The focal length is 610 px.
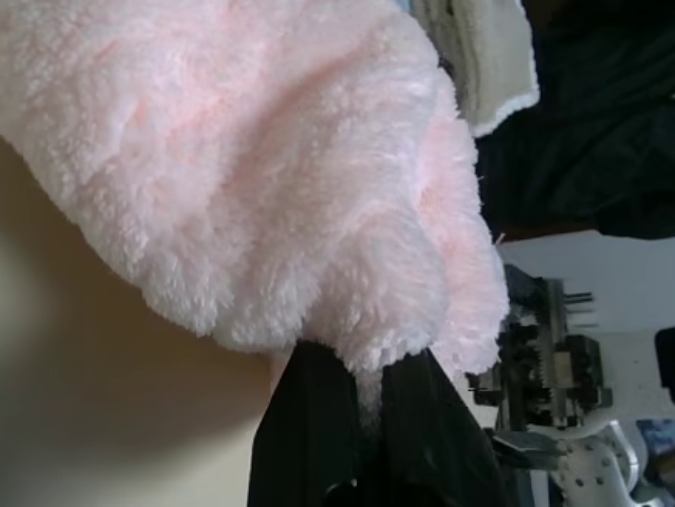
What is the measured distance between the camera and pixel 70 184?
0.295 feet

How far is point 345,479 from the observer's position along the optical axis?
75 millimetres

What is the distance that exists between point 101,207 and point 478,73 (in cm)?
34.2

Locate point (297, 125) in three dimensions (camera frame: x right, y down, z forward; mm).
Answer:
(-7, -23, 110)

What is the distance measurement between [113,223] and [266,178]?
0.027 metres

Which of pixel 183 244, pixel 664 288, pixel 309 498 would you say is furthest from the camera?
pixel 664 288

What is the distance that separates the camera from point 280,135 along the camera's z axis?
109 mm

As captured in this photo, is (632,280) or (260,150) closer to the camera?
(260,150)

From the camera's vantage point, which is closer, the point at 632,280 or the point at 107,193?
the point at 107,193

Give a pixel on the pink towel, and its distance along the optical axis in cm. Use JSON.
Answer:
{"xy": [218, 149], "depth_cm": 10.5}

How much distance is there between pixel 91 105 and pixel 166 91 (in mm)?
13

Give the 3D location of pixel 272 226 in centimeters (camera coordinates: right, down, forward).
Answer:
(-1.1, -0.4, 10.1)

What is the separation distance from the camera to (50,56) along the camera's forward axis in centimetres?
8.9

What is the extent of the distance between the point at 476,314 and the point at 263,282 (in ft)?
0.147

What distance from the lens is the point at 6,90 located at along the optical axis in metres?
0.088

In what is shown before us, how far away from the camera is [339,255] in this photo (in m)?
0.097

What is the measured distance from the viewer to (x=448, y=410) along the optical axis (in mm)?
88

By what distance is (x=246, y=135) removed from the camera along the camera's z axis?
108 mm
